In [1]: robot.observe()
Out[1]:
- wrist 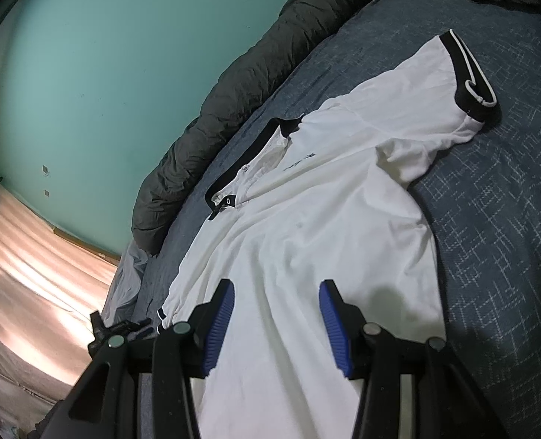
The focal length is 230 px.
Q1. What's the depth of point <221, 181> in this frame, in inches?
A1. 20.8 in.

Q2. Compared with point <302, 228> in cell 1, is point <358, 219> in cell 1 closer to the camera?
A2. Yes.

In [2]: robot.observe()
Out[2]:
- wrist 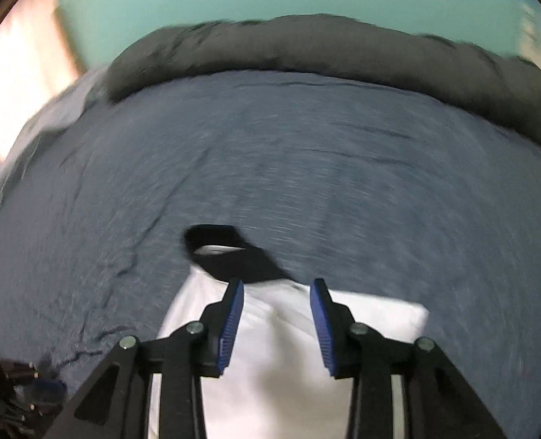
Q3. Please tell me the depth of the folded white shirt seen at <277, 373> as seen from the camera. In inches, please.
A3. 7.3 in.

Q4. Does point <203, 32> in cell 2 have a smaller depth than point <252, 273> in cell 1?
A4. No.

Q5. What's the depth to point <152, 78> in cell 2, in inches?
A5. 29.0 in.

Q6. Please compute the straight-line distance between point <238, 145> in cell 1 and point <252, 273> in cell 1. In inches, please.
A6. 20.3 in.

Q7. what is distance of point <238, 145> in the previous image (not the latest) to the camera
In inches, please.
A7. 26.7 in.

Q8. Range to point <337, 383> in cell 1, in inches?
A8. 4.7 in.

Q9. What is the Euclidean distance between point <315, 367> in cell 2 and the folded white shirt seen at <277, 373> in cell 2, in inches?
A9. 1.5 in.

